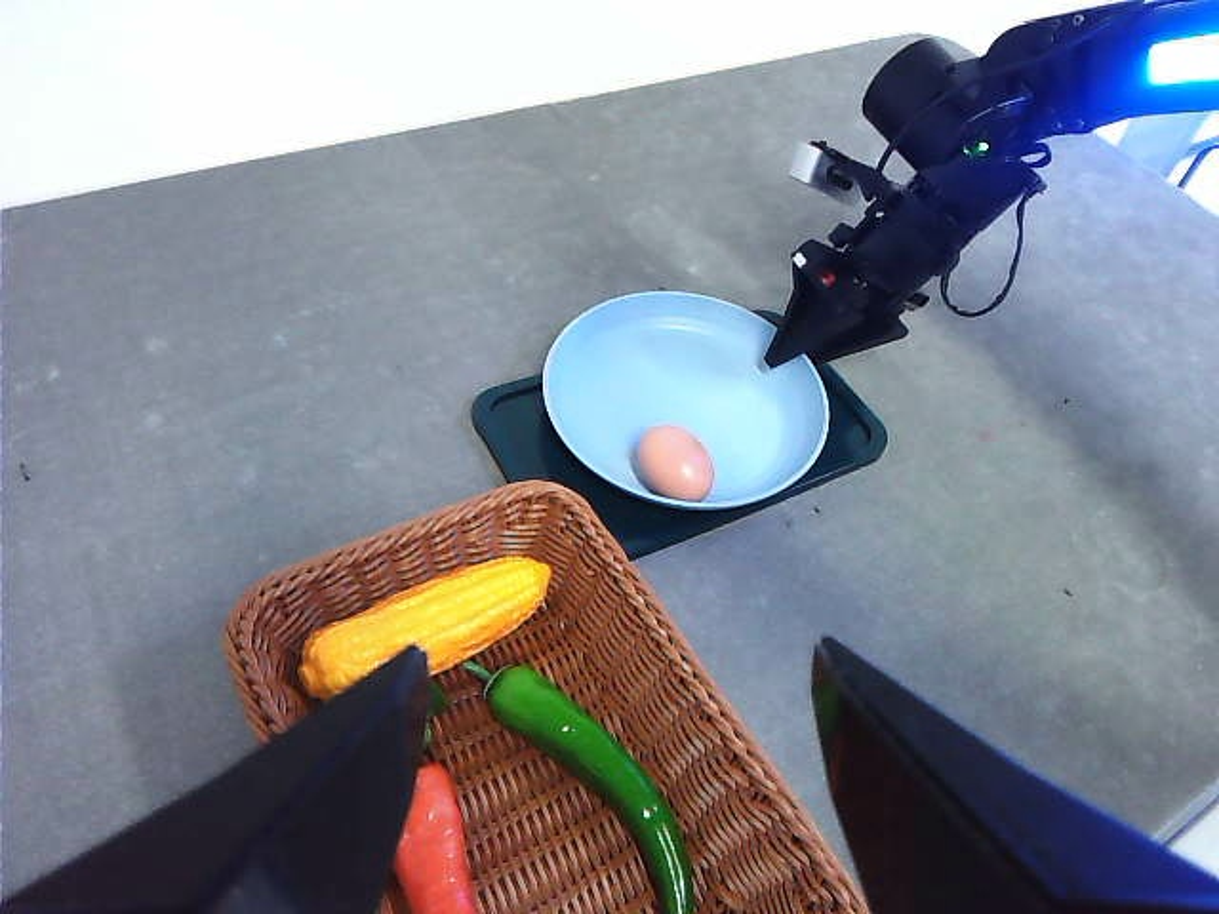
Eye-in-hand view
Which has the larger depth value, the corn or the egg? Return JSON. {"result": "egg"}
Measured side to side, is the egg larger than 1 inch? Return JSON. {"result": true}
From the green pepper seen at [530, 705], how far is the corn seen at [467, 608] in inches? Return JSON. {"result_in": 2.4}
Q: distance between the basket seen at [553, 848] and the carrot seen at [429, 861] in inches? Return JSON. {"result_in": 2.6}
